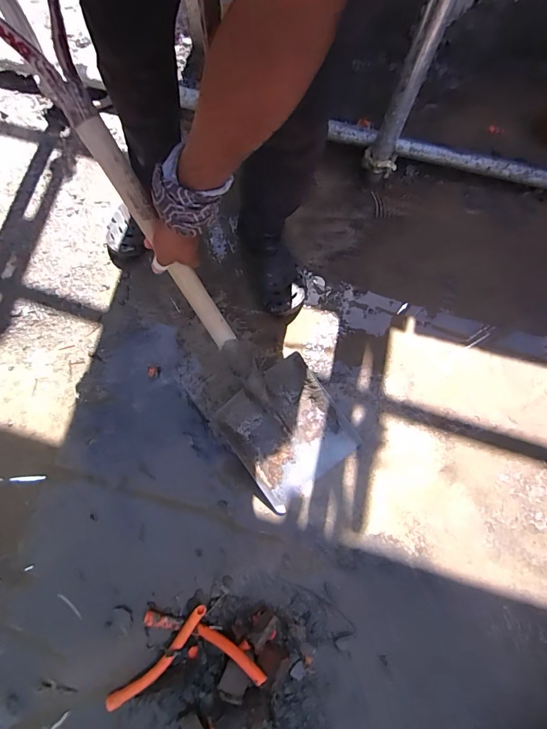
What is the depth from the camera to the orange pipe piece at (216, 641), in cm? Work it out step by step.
Edge pixels: (146, 611), (266, 677)
True size across the line of sight ≈ 26.7 cm
Size in pixels = √((266 - 146)² + (677 - 611)²) = 137 px
Focal length ≈ 390 px
Distance from the camera = focal length × true size / size in pixels = 390 × 26.7 / 137 = 76.0 cm
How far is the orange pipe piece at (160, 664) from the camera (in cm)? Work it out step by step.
Edge pixels: (206, 611), (107, 711)
True size across the line of sight ≈ 27.1 cm
Size in pixels = √((206 - 107)² + (711 - 611)²) = 141 px
Distance from the camera = focal length × true size / size in pixels = 390 × 27.1 / 141 = 75.0 cm
